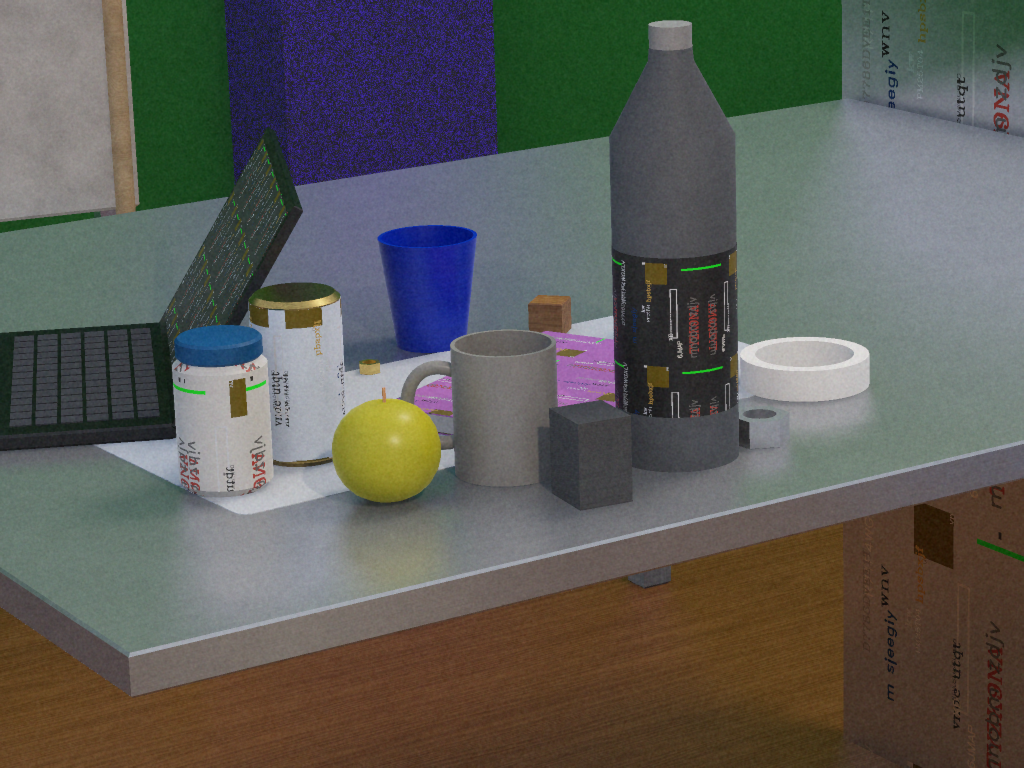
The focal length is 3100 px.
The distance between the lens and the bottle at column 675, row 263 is 2.14 m.
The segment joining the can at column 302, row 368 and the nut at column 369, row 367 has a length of 0.25 m.
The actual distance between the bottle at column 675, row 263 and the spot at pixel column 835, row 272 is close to 0.61 m.
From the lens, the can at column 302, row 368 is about 2.20 m away.
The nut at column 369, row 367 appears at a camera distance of 2.45 m.
